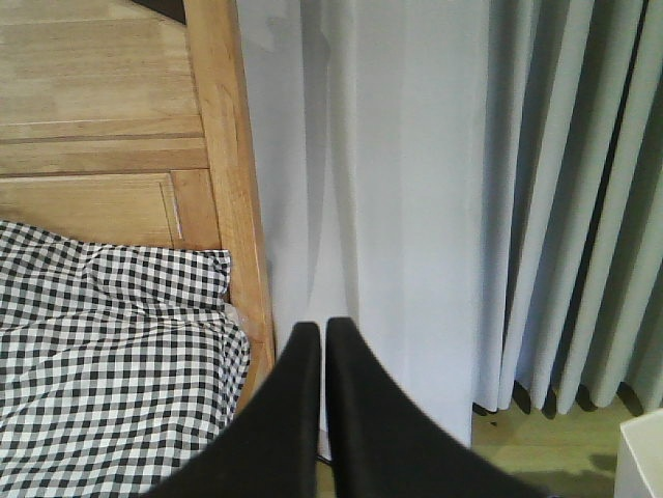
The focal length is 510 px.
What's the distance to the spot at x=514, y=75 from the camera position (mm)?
914 mm.
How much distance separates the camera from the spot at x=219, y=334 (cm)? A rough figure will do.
79 cm.
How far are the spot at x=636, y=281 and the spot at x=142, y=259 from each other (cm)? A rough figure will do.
100 cm.
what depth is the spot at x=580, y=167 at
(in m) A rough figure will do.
1.00 m.
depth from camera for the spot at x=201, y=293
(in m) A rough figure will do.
0.86 m.
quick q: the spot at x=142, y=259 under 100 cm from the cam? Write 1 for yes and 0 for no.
1
